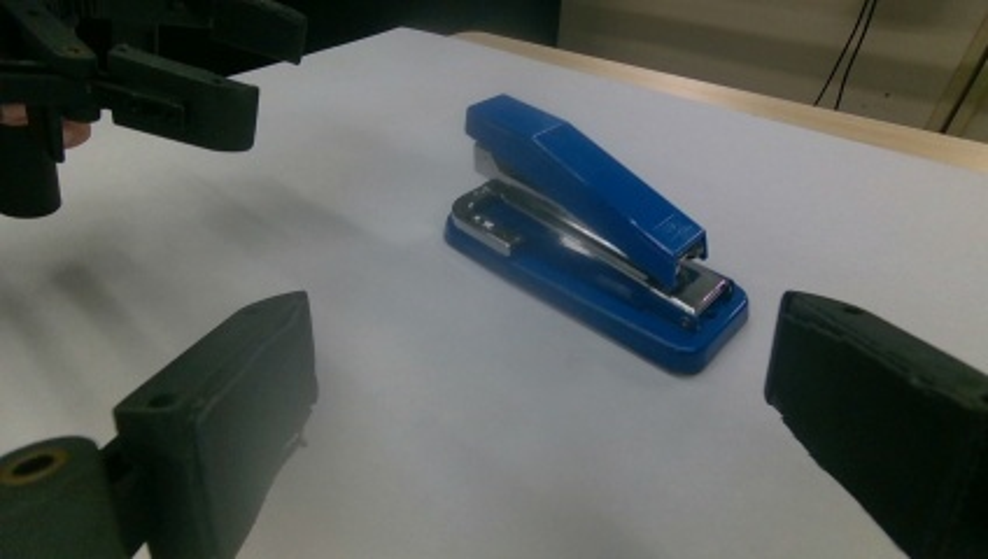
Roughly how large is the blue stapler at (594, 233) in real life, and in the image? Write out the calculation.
True size ≈ 12.9 cm
Opposite edges: (478, 166), (744, 320)
Size in pixels = √((744 − 478)² + (320 − 166)²) = 307 px
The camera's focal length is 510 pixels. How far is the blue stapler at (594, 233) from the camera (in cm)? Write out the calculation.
Depth = focal length × true size ÷ size in pixels = 510 × 12.9 ÷ 307 = 21.4 cm
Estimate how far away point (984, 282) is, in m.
0.20
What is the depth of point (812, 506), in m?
0.14
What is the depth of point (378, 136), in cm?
34.2
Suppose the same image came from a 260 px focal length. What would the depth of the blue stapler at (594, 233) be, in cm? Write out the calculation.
Depth = focal length × true size ÷ size in pixels = 260 × 12.9 ÷ 307 = 10.9 cm
